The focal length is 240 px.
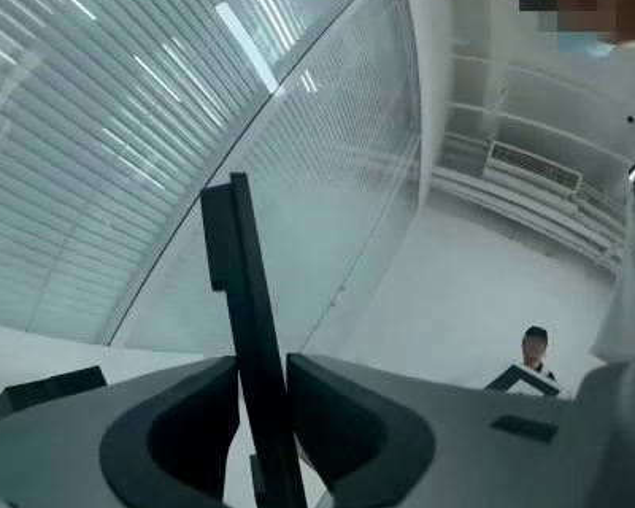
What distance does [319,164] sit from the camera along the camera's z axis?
72.3 cm

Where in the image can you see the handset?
(235, 281)

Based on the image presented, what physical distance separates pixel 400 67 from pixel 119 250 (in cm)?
134.8

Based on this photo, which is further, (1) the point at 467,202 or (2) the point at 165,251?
(1) the point at 467,202

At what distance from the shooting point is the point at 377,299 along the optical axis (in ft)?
7.728

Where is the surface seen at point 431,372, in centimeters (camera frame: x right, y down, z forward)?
(107.6, 107.2, 210.1)

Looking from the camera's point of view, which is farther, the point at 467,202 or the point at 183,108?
the point at 467,202

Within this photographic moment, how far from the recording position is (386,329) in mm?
2257

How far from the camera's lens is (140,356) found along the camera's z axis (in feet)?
1.281

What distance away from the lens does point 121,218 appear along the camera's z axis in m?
0.311

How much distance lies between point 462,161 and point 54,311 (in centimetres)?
333.1

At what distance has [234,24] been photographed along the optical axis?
31.8 cm

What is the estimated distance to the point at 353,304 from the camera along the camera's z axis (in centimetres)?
176.9

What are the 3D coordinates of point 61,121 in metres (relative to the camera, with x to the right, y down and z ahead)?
(-0.326, -0.179, 0.173)

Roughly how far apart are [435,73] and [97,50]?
1934 millimetres

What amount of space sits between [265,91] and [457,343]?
2537mm

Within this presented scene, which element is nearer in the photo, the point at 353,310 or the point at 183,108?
the point at 183,108

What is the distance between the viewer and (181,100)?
0.314 metres
